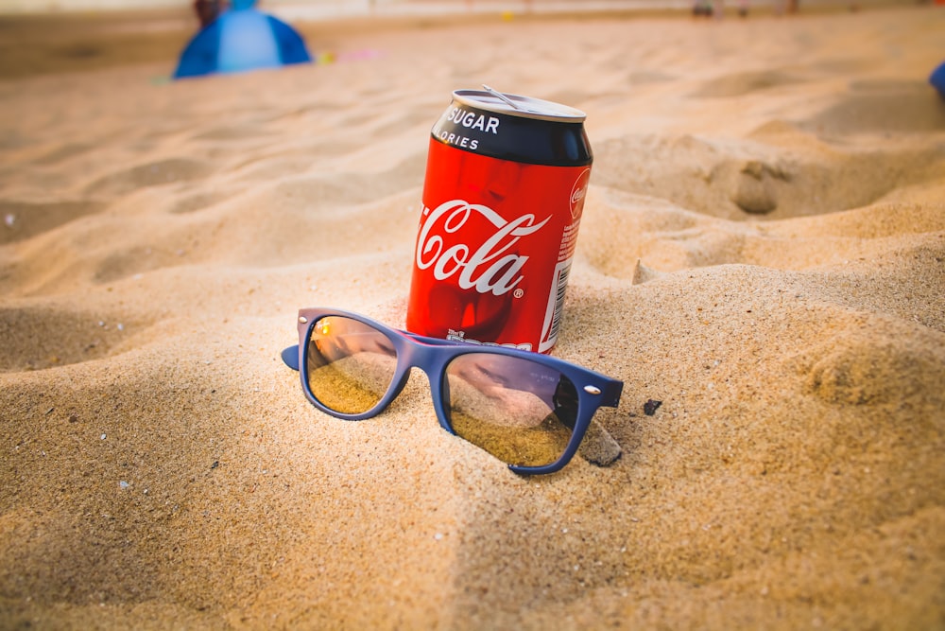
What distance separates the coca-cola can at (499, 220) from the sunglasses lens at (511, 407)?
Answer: around 7.4 cm
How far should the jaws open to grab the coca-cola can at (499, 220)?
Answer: around 6.3 cm
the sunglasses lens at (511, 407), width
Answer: around 5.3 cm
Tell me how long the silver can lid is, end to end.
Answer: around 5.5 cm
